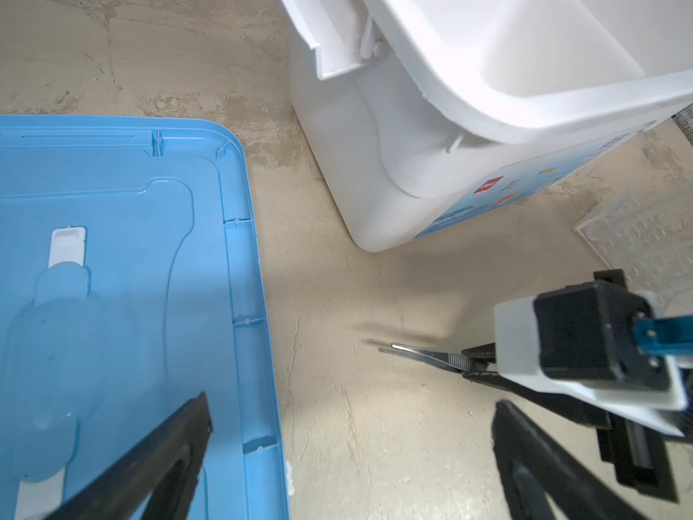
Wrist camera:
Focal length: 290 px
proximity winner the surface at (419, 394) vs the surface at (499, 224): the surface at (419, 394)
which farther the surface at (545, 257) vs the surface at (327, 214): the surface at (545, 257)
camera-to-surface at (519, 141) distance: 10.7 cm
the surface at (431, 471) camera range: 21.1 cm
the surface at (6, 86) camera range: 23.7 cm
